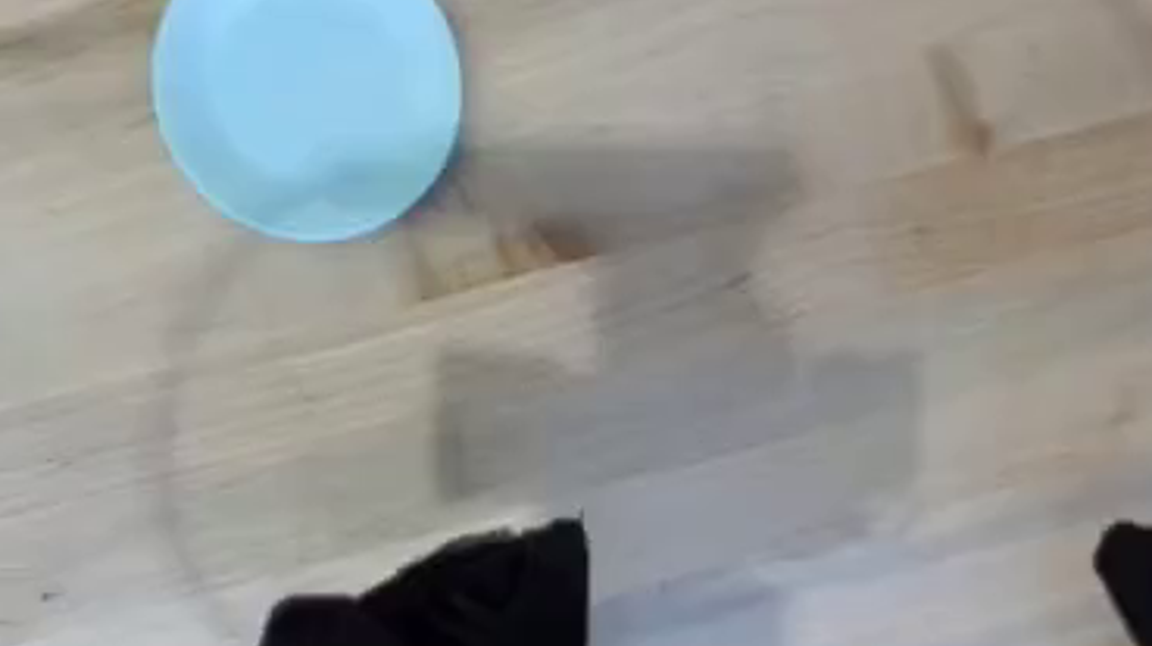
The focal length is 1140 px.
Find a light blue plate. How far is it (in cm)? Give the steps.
Position in the image: (307, 79)
Opposite edges: (154, 82), (460, 82)
Span in pixels = 460 - 154 = 306 px
True span ≈ 11.4 cm
Distance = focal length * true span / span in pixels = 1140 * 11.4 / 306 = 42.5 cm
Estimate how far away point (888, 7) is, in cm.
44.5
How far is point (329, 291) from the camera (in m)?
0.448
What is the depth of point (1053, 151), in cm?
45.8
